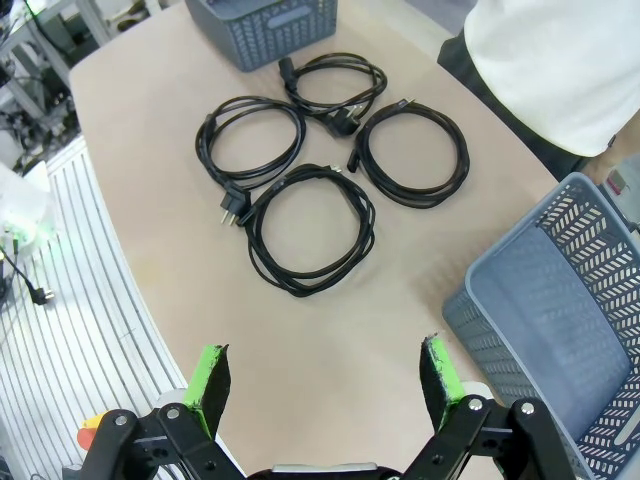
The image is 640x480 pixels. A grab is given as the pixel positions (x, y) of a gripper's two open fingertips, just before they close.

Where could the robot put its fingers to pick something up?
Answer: [[449, 162], [474, 171]]

